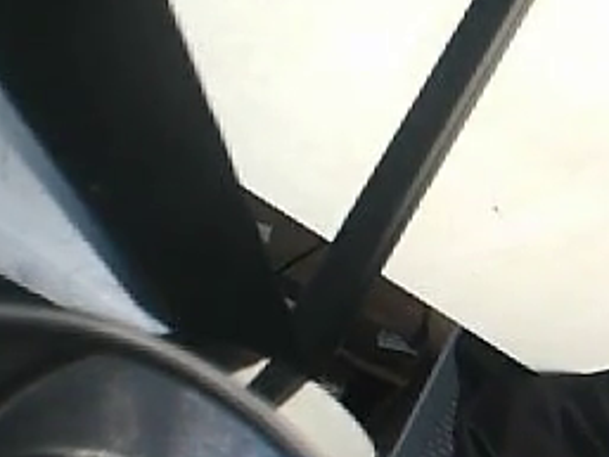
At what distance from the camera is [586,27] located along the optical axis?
0.33 meters

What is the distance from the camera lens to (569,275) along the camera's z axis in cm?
48.1

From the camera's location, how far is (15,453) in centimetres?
13.7

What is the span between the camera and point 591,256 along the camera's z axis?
0.45m

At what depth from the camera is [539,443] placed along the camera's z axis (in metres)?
0.68
